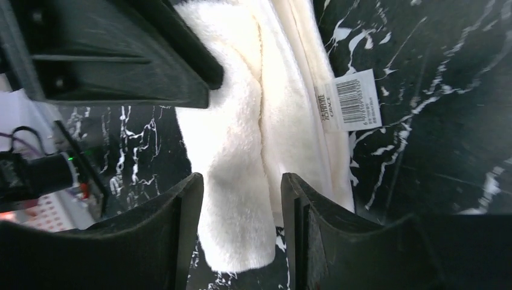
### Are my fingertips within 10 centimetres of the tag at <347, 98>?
yep

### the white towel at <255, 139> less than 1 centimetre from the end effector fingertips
nope

